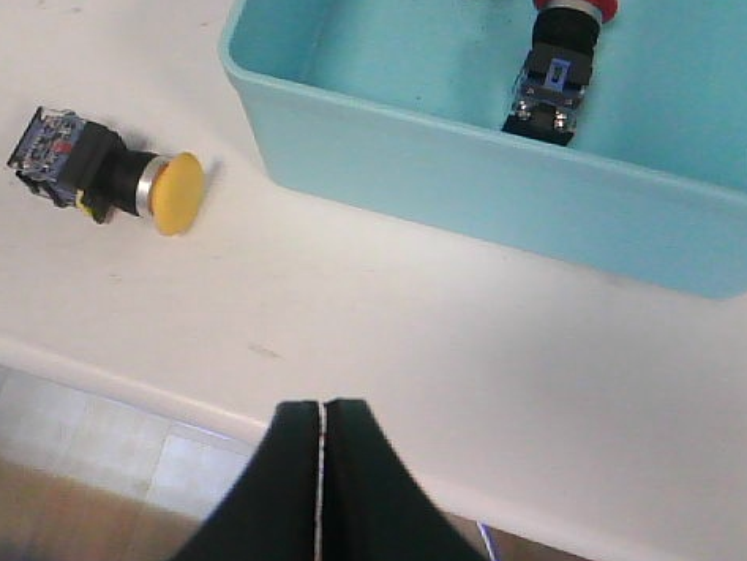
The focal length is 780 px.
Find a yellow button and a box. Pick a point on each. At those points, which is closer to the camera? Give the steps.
Yellow button: pixel (177, 193), depth: about 35.6 cm
Box: pixel (371, 75), depth: about 40.3 cm
Depths: 35.6 < 40.3
Closer to the camera: yellow button
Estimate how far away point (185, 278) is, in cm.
36.7
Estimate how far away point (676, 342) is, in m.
0.355
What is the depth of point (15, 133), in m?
0.392
